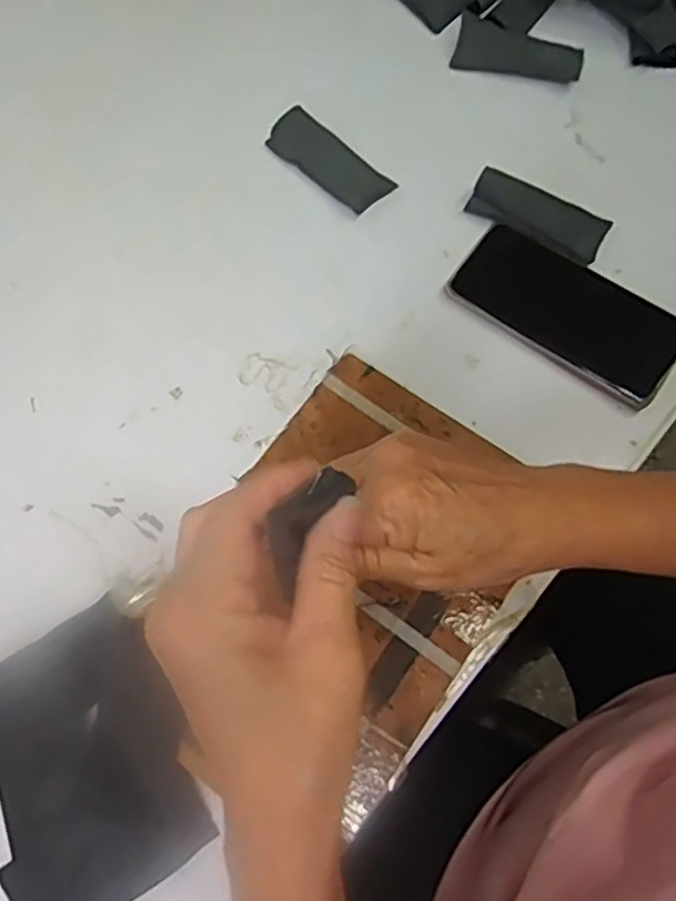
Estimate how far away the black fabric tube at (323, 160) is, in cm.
52.8
